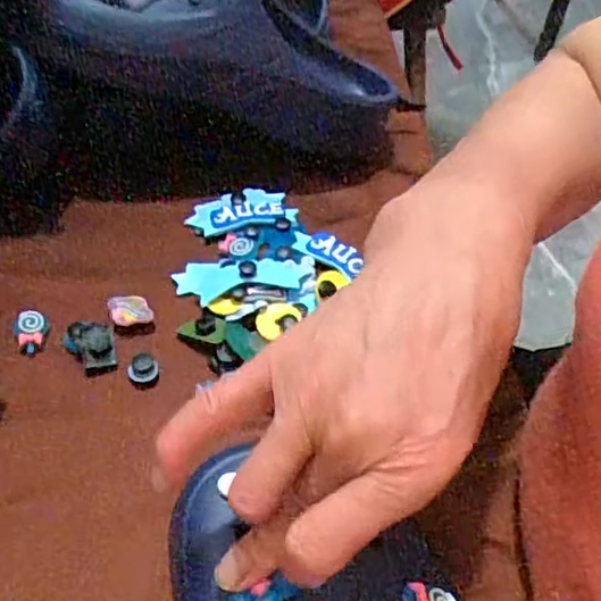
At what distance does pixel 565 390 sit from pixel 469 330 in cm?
7.2

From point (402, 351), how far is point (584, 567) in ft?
0.36

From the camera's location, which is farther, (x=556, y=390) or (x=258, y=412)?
(x=556, y=390)

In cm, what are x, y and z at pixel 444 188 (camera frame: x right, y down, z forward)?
(5.3, -4.2, 25.6)

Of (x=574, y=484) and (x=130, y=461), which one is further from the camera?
(x=130, y=461)

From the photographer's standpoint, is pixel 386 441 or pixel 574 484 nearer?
pixel 386 441

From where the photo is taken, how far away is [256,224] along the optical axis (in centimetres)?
42.8

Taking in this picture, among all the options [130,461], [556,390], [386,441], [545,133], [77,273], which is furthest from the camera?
[77,273]

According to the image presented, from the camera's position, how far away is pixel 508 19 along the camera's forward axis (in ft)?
6.91

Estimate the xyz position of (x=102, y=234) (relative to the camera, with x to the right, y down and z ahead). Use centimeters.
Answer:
(-12.5, -4.2, 43.1)

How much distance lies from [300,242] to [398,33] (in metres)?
0.69

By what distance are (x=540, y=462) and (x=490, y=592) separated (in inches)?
2.73

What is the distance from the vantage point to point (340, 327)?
8.89 inches

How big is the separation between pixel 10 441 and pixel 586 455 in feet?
0.86

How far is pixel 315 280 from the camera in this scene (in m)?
0.40

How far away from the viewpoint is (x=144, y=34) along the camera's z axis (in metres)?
0.41

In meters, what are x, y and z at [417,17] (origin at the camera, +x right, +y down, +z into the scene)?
(0.167, -0.405, 0.986)

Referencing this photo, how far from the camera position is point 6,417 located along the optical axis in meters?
0.34

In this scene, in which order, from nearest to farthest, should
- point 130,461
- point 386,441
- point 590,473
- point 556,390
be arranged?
point 386,441 → point 590,473 → point 556,390 → point 130,461

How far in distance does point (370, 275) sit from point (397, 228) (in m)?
0.02

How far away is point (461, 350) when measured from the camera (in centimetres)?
21.7

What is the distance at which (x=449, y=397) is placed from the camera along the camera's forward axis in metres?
0.21

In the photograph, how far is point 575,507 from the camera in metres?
0.26
